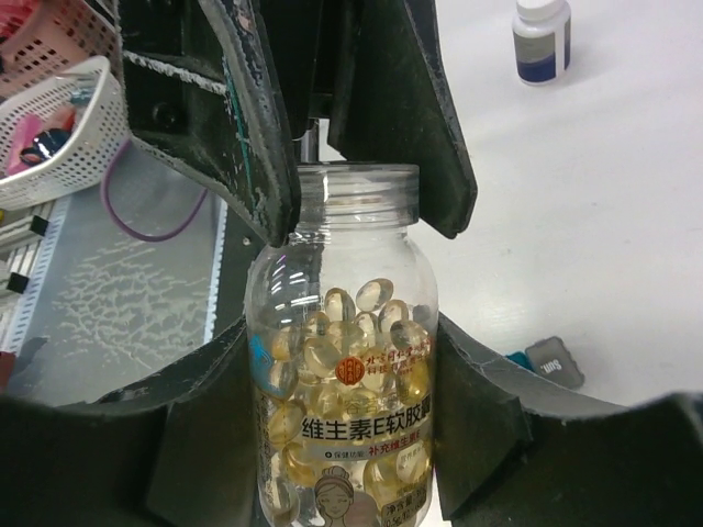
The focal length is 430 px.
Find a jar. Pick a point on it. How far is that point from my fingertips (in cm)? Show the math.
Where the fingertips would meet: at (346, 313), depth ≈ 14.9 cm
Jar: at (543, 21), depth ≈ 38.0 cm
Forward = object depth - fingertip depth = 38.0 - 14.9 = 23.1 cm
Right of the fingertips ≈ 17.4 cm
Down from the fingertips ≈ -23.5 cm
Straight-line distance = √(forward² + right² + down²) = √(23.1² + 17.4² + (-23.5)²) = 37.3 cm
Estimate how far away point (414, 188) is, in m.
0.101
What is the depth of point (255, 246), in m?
0.501
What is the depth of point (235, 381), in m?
0.098
